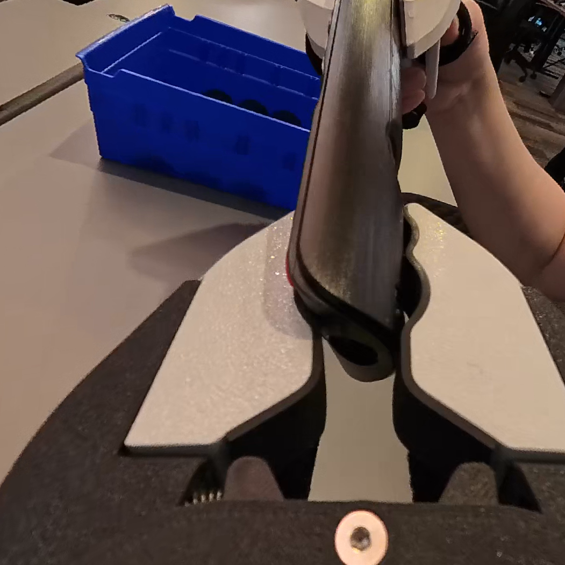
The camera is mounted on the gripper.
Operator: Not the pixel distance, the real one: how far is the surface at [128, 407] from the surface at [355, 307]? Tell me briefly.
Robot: The surface at [355, 307] lies at a distance from the surface at [128, 407] of about 3.9 centimeters.
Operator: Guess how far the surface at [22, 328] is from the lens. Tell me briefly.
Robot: The distance from the camera to the surface at [22, 328] is 32.1 centimeters.
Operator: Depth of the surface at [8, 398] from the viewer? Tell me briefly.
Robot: In this image, the depth of the surface at [8, 398] is roughly 29.1 centimeters.
